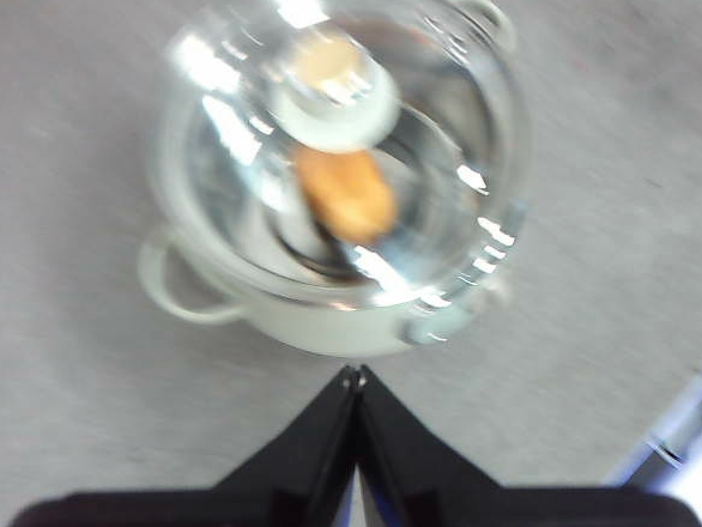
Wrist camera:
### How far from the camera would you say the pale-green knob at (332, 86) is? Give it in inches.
Approx. 11.6 inches

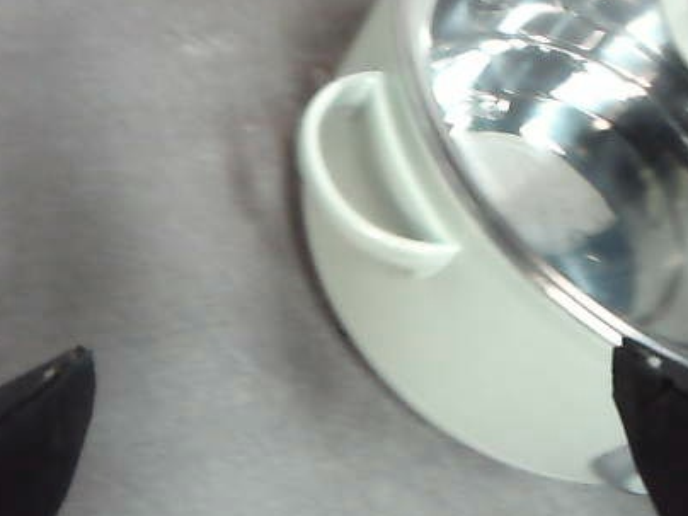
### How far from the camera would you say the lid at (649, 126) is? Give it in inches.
Approx. 15.9 inches

